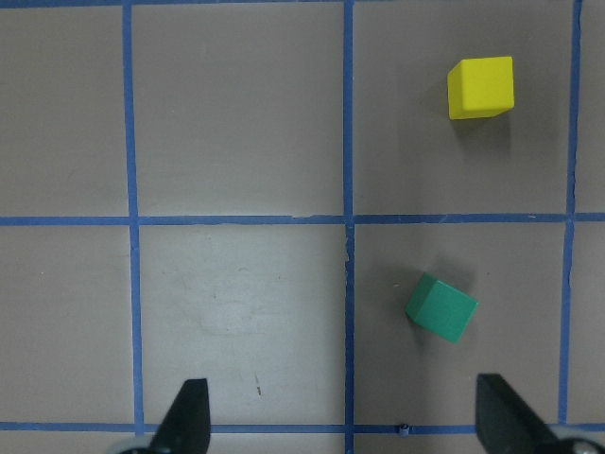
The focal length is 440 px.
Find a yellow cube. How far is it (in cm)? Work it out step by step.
Position in the image: (479, 82)
Opposite edges: (448, 89), (512, 85)
Size in the image = √((512 - 448)² + (89 - 85)²) = 64 px
True size ≈ 6.1 cm
Distance from the camera = focal length × true size / size in the image = 440 × 6.1 / 64 = 41.9 cm
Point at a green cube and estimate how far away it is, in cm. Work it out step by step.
Position in the image: (440, 307)
Opposite edges: (413, 293), (467, 323)
Size in the image = √((467 - 413)² + (323 - 293)²) = 62 px
True size ≈ 6.1 cm
Distance from the camera = focal length × true size / size in the image = 440 × 6.1 / 62 = 43.3 cm
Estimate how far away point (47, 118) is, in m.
0.481
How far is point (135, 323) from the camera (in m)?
0.495
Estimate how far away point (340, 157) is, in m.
0.479
